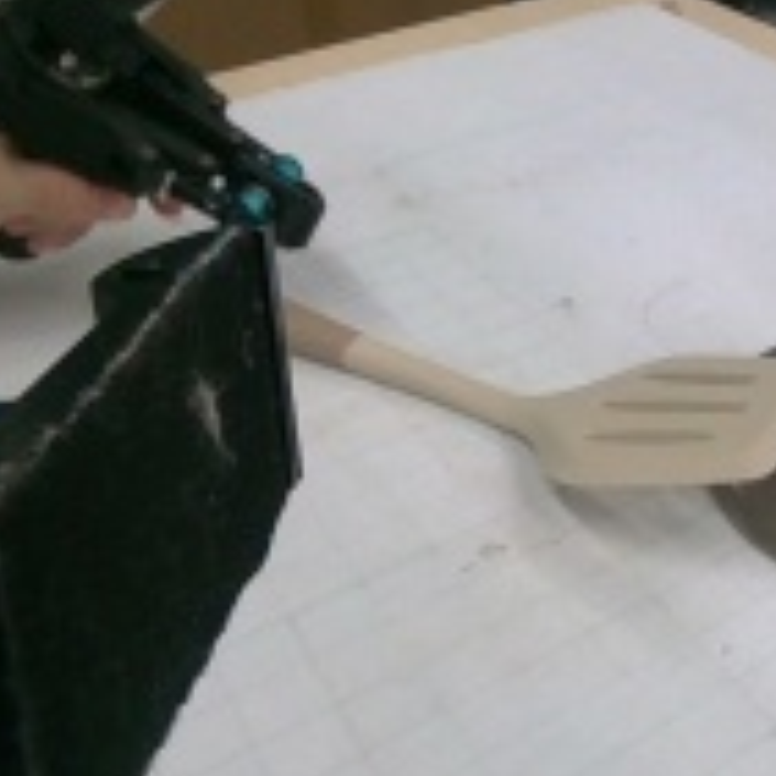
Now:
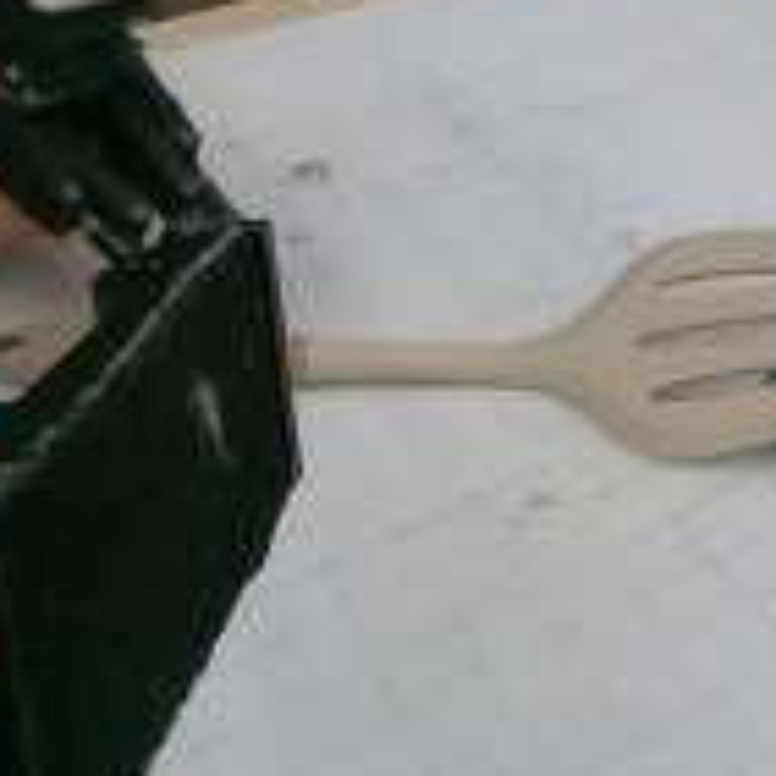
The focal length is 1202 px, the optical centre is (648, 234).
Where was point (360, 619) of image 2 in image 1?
[323, 664]
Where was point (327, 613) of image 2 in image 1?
[291, 660]
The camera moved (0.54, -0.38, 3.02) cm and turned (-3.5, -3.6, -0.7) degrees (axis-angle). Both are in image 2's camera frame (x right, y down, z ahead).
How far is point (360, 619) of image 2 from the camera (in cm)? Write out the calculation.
Match in image 1: (323, 664)
Lens distortion: small
With the camera's turn undone = (323, 664) rotated by (3.5, 3.6, 0.7) degrees = (404, 574)
Shift in y = 574 - 619 = -45 px
Pixels from centre = 574 - 234 = 340 px
Depth = (focal length * move down - pixels from centre * move ahead) / shift = (1202 * (-0.38) - 340 * 3.02) / (-45) = (-456.76 - 1026.8) / (-45) = -1483.56 / (-45) = 33.0 cm
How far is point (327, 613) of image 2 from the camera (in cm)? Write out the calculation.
Match in image 1: (291, 660)
Lens distortion: small
With the camera's turn undone = (291, 660) rotated by (3.5, 3.6, 0.7) degrees = (373, 569)
Shift in x = 373 - 327 = 46 px
Pixels from centre = 373 - 648 = -275 px
Depth = (focal length * move right - pixels from centre * move ahead) / shift = (1202 * 0.54 - (-275) * 3.02) / 46 = (649.08 - (-830.5)) / 46 = 1479.58 / 46 = 32.2 cm
